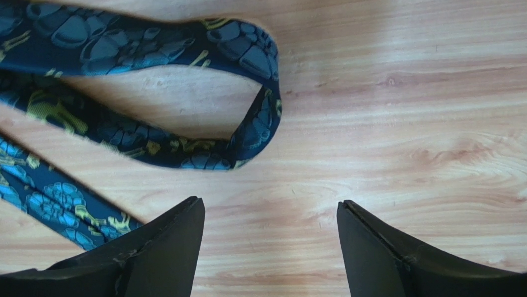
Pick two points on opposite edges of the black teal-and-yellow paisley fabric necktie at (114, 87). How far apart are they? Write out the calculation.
Physical size ~ 7.7 cm
Opposite edges: (107, 147), (123, 15)
Apparent size = sqrt((123 - 107)**2 + (147 - 15)**2) = 133 px
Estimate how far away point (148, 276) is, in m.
0.085
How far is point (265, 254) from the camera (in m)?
0.288
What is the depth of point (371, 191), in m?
0.232
